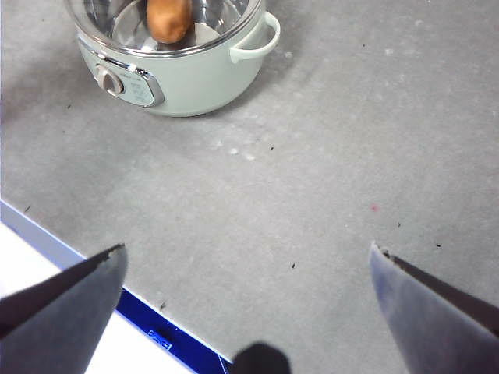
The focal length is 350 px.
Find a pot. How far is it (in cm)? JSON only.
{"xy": [196, 79], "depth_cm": 42.2}
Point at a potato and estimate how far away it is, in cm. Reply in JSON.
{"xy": [169, 20], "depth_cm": 44.2}
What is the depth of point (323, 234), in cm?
45.1
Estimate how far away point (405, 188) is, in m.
0.476
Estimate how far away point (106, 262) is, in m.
0.109
